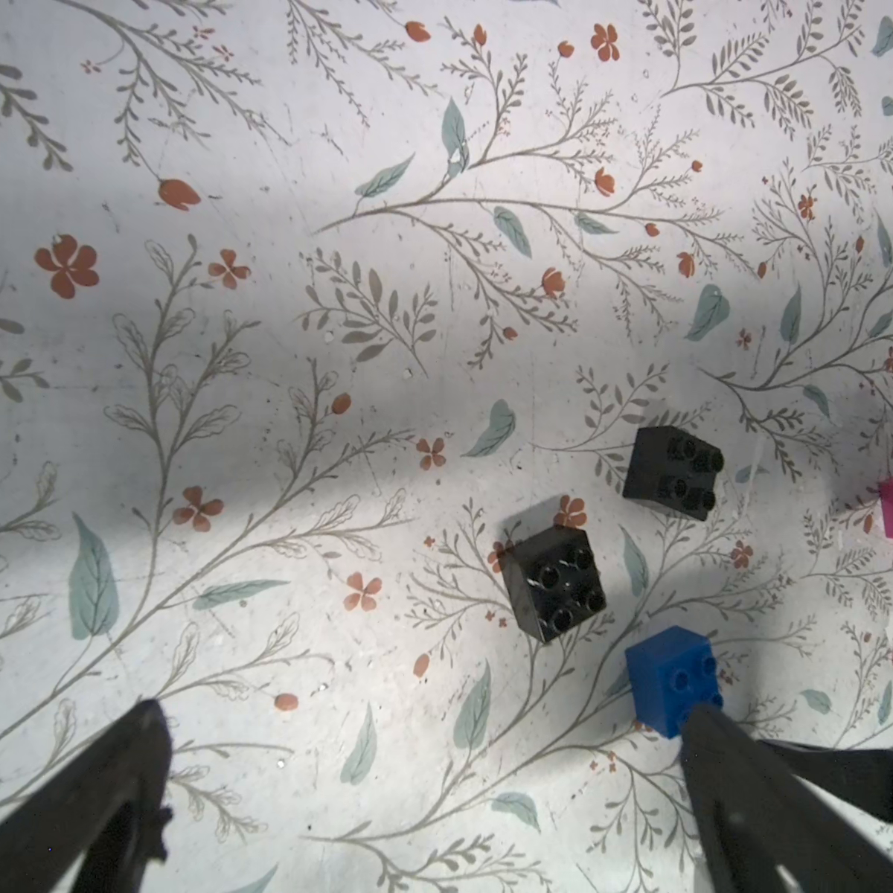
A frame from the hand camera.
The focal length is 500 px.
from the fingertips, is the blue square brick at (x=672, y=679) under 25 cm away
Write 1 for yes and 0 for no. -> 1
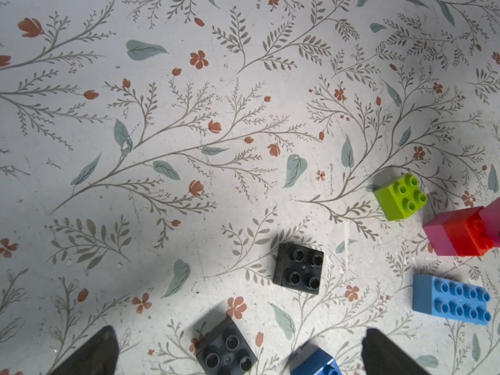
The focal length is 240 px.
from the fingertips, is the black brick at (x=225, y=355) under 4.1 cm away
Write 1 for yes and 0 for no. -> 0
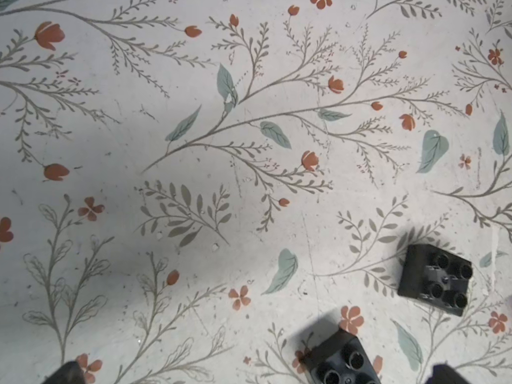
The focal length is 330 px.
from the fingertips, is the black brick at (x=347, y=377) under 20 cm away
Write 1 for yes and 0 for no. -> 1
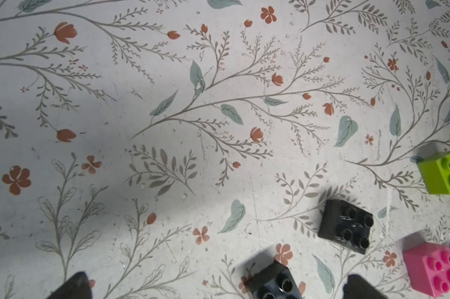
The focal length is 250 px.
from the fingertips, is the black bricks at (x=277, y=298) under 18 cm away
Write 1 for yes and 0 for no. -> 1
